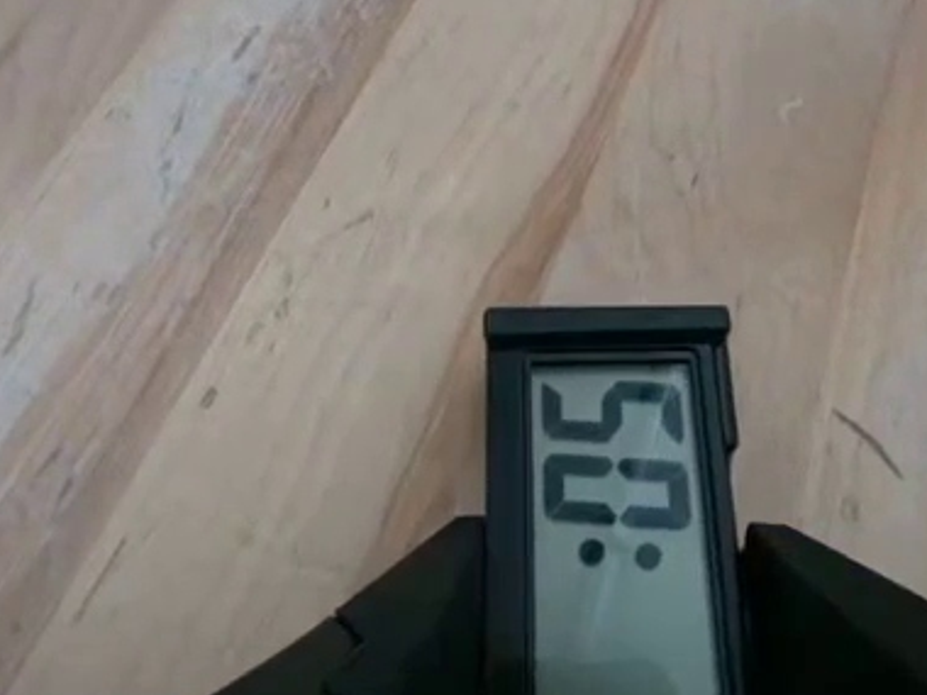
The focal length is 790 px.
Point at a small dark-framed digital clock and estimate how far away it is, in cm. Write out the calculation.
Location: (615, 686)
Opposite edges: (489, 549), (735, 549)
Apparent size = 735 - 489 = 246 px
True size ≈ 3.0 cm
Distance = focal length × true size / apparent size = 790 × 3.0 / 246 = 9.6 cm
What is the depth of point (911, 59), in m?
0.15
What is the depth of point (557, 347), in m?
0.11
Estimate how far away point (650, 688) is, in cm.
9.0
